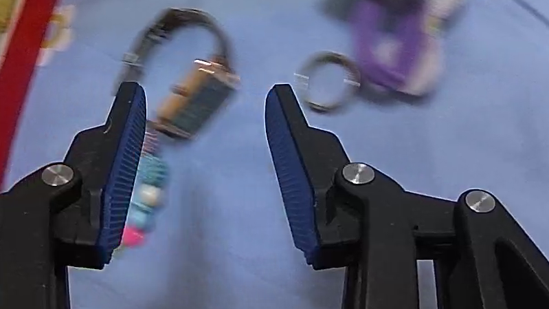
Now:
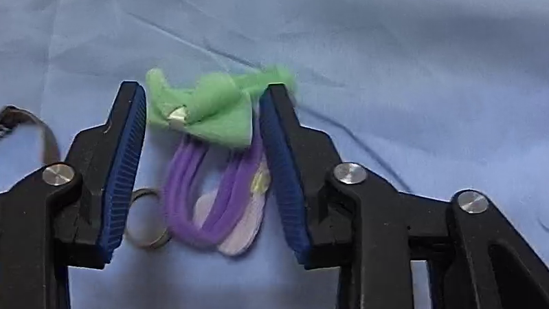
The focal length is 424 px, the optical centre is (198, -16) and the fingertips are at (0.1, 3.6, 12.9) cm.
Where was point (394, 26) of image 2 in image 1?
out of view
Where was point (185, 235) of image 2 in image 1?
[379, 76]
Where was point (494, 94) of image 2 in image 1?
out of view
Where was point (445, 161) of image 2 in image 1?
out of view
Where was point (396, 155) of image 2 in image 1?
out of view
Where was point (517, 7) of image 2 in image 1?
out of view
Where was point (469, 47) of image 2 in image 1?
out of view
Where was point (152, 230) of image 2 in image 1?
[334, 90]
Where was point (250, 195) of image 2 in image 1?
[431, 38]
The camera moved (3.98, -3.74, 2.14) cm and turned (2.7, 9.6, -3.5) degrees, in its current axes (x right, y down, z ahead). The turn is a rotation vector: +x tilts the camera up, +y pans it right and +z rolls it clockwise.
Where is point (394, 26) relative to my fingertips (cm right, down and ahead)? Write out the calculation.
In image 1: out of view, so can't triangulate
Depth ≈ 14.6 cm
Right of the camera ≈ 7.3 cm
Down from the camera ≈ 1.6 cm
Offset = (right, down, depth) - fingertips = (7.3, 1.6, 14.6) - (0.1, 3.6, 12.9) = (7.2, -2.0, 1.7) cm
Between the fingers? no
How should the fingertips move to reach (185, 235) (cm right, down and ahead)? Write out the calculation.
In image 1: (379, 76)
Lens distortion: too large to triangulate
Depth ≈ 11.7 cm
Right of the camera ≈ -0.4 cm
Down from the camera ≈ 7.9 cm
Offset = (right, down, depth) - fingertips = (-0.4, 7.9, 11.7) - (0.1, 3.6, 12.9) = (-0.5, 4.3, -1.2) cm
Between the fingers? no
